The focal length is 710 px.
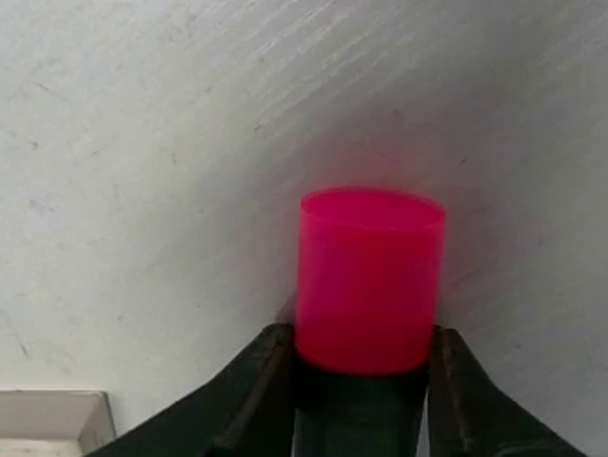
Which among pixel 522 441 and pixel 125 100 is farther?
pixel 125 100

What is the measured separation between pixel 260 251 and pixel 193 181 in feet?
0.062

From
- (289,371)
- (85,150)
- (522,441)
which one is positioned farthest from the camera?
(85,150)

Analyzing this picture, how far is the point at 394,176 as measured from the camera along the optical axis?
5.24 inches

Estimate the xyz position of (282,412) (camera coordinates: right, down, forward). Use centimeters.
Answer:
(-0.3, 2.8, 10.8)

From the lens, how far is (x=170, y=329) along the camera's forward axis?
0.153 meters

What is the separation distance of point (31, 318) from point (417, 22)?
99 millimetres

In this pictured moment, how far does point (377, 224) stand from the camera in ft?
0.389

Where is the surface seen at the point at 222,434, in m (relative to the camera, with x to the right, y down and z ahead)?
(-0.010, 0.026, 0.089)

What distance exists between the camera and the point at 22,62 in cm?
13.0

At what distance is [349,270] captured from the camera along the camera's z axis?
121 millimetres

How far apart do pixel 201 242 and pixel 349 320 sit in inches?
1.40

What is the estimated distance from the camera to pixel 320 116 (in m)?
0.129

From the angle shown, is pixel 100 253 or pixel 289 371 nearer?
pixel 289 371

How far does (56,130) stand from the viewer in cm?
13.5

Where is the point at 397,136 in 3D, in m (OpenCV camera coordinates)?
(0.017, -0.017, 0.130)

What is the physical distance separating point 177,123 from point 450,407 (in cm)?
7.1

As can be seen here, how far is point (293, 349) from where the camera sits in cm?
13.5

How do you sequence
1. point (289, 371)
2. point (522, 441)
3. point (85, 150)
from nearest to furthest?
point (522, 441)
point (289, 371)
point (85, 150)

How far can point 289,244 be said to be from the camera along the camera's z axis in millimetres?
141

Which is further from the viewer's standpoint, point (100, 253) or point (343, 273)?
point (100, 253)

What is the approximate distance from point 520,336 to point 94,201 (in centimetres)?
9.0

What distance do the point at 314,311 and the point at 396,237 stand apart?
0.022 metres
